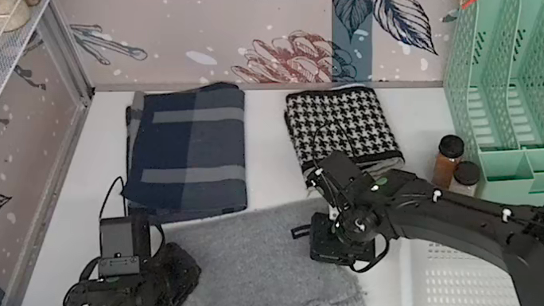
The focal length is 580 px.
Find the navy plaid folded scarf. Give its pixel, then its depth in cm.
(191, 140), 111.8 cm
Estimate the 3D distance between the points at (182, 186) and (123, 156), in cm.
15.5
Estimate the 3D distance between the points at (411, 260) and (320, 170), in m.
0.205
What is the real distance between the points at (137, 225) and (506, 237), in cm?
45.5
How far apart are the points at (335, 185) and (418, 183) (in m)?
0.126
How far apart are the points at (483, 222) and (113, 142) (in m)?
0.803
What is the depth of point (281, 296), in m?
0.886
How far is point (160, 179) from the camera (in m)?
1.060
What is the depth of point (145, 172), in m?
1.076
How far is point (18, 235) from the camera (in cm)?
105.0
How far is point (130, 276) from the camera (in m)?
0.714
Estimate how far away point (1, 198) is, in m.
1.000
